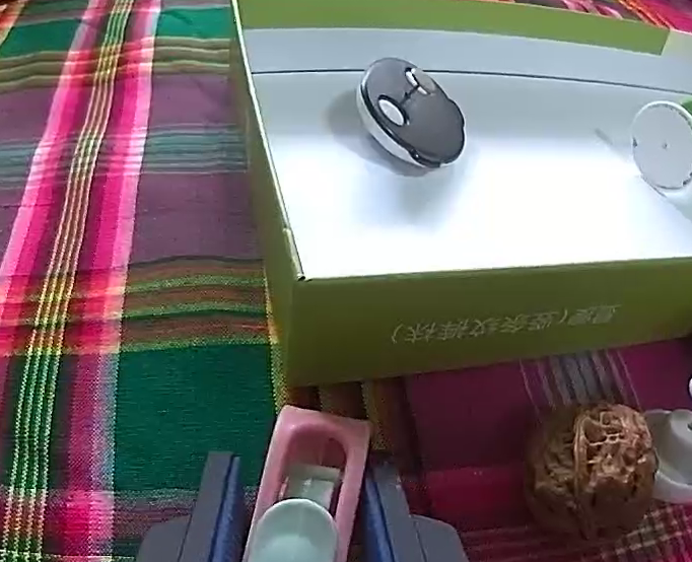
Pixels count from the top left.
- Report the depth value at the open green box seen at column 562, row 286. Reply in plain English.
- The estimated depth of the open green box seen at column 562, row 286 from the camera is 13.1 cm.
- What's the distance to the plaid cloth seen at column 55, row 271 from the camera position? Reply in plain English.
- As far as I can tell, the plaid cloth seen at column 55, row 271 is 15.7 cm from the camera.
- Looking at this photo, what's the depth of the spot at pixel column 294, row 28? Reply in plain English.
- The spot at pixel column 294, row 28 appears at a camera distance of 22.2 cm.
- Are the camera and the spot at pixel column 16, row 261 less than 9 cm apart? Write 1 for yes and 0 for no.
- 0
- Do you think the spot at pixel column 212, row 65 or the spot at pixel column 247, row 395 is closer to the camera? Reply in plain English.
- Of the two, the spot at pixel column 212, row 65 and the spot at pixel column 247, row 395, the one nearest the camera is the spot at pixel column 247, row 395.
